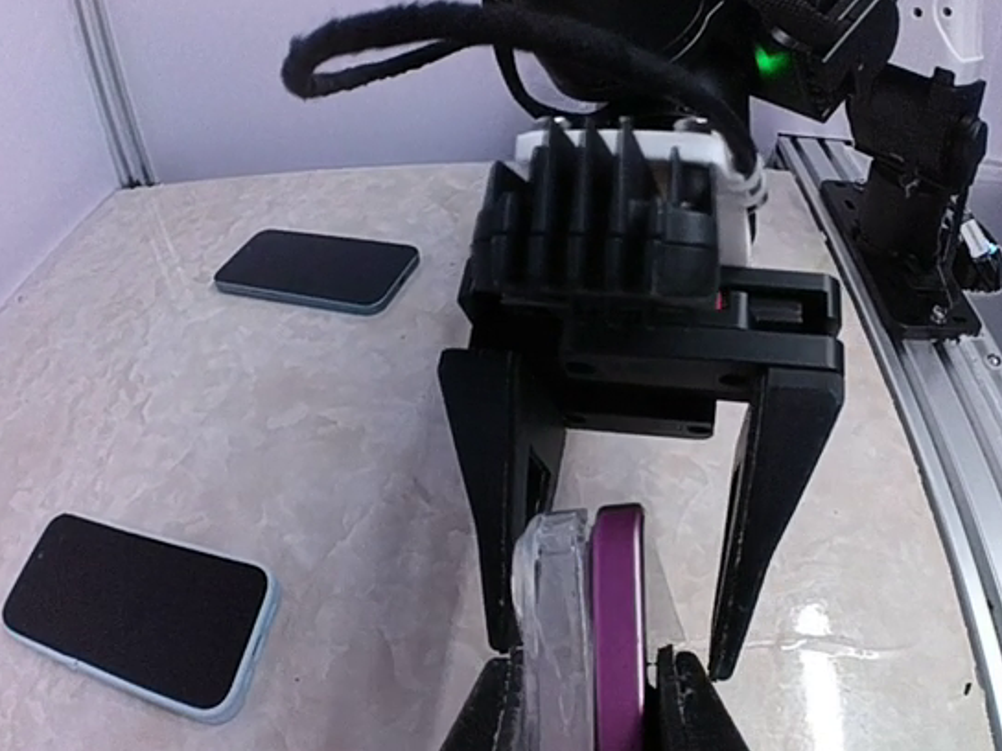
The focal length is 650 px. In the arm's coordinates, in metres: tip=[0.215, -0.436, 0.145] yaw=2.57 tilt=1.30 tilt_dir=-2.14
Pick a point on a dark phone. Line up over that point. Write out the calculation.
Dark phone: pixel (334, 273)
Spot straight below the gripper: (588, 683)
Offset right in the image ≈ -0.169 m
Offset up in the image ≈ 0.317 m
Image right, in the arm's axes = (cos(yaw), sin(yaw)) = (cos(2.57), sin(2.57)) = (-0.841, 0.541)
Image up, in the arm's axes = (-sin(yaw), cos(yaw)) = (-0.541, -0.841)
Move = offset right × image right + offset up × image up = -0.169 × (-0.841, 0.541) + 0.317 × (-0.541, -0.841) = (-0.029, -0.358) m
New position = tip + move = (0.215, -0.436) + (-0.029, -0.358) = (0.186, -0.794) m
Length of the move = √((-0.029)² + (-0.358)²) = 0.359 m
Already lined up (within 0.02 m)? 0.359 ≥ 0.02, so no
